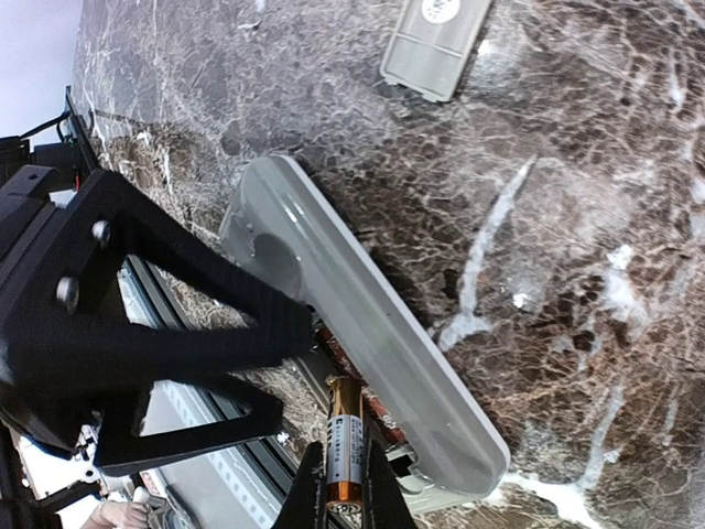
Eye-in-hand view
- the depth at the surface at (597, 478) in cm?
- It's roughly 7.9 cm from the lens.
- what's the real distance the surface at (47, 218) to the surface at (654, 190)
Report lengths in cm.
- Close to 14.8 cm.
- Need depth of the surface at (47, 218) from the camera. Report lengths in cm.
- Roughly 8.0 cm.
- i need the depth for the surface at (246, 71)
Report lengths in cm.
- It's roughly 14.1 cm from the lens.
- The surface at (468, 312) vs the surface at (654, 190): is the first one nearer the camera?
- no
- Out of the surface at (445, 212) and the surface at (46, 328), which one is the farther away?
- It's the surface at (445, 212).
